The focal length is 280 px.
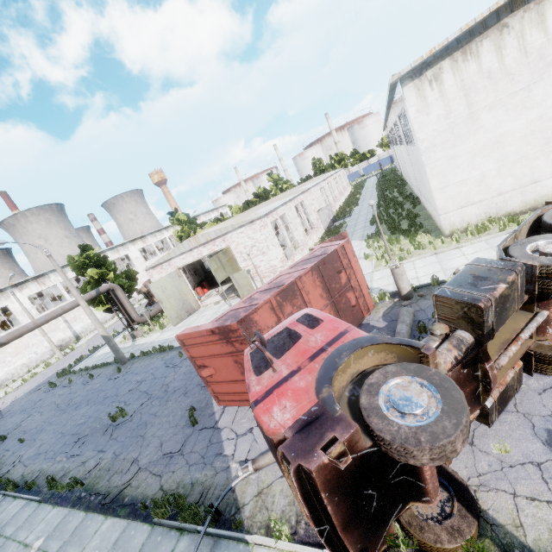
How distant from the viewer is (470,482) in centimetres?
477

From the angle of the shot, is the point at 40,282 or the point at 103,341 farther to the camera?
the point at 40,282

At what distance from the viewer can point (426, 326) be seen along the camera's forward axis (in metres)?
8.93

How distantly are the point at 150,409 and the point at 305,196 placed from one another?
78.0 ft

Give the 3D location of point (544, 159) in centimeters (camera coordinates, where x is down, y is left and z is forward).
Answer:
(-507, -1173, 1205)

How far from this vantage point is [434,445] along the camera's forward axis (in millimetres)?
3014

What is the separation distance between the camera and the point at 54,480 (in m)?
10.1

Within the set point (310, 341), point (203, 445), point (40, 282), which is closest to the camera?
point (310, 341)

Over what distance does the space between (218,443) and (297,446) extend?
5964 millimetres

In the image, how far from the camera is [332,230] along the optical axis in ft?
89.1

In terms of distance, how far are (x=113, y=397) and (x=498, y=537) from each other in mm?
16513

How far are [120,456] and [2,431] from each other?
1503 cm

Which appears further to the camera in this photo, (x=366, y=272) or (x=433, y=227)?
(x=433, y=227)

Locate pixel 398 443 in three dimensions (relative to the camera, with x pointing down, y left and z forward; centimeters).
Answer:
(192, -140, 315)

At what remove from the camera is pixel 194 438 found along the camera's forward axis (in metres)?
8.97

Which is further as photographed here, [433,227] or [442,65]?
[433,227]

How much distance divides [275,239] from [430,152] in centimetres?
1031

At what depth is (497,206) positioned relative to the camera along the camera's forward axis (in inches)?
523

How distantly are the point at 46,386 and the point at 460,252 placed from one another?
31.4m

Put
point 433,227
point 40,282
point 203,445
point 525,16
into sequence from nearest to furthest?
1. point 203,445
2. point 525,16
3. point 433,227
4. point 40,282

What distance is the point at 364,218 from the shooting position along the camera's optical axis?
27.9 meters

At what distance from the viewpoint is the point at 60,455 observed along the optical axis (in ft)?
38.6

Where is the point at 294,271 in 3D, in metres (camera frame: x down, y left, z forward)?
(-0.17, -0.65, 9.74)
